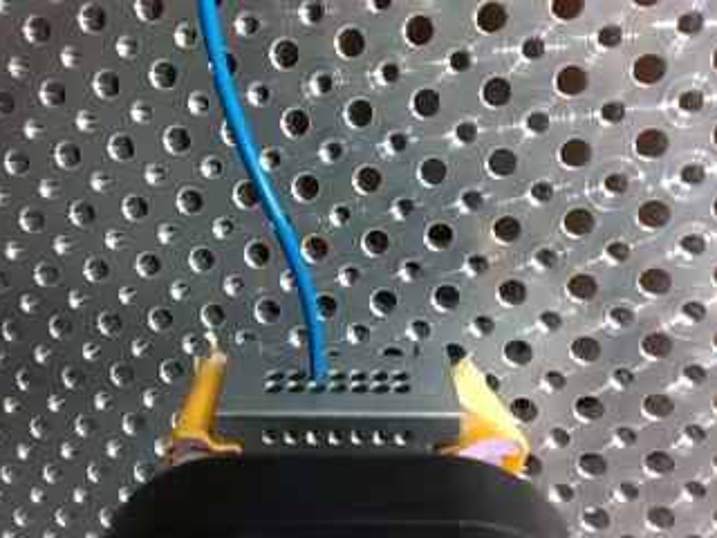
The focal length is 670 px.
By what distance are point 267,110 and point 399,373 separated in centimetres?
11.2

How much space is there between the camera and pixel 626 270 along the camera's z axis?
0.204 meters

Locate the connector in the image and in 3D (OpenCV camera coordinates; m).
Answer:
(339, 406), at (-0.003, 0.025, 0.119)

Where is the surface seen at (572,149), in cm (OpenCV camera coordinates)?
(6.2, -3.5, 20.0)

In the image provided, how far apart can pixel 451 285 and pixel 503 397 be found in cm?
4.1

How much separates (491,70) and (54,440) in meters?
0.207

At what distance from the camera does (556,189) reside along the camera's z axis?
0.201 metres

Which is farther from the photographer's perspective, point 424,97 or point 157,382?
point 157,382

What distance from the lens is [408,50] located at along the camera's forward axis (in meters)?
0.198

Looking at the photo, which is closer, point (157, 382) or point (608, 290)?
point (608, 290)

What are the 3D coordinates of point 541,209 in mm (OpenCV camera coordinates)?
(54, -18, 203)

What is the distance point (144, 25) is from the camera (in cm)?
20.9

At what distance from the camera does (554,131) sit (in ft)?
0.647

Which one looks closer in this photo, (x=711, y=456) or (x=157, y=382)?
(x=711, y=456)

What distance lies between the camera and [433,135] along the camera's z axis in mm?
203

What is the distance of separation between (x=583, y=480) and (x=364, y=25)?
6.27 inches

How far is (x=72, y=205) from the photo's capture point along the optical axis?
22.9 centimetres

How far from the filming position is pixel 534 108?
0.644 feet
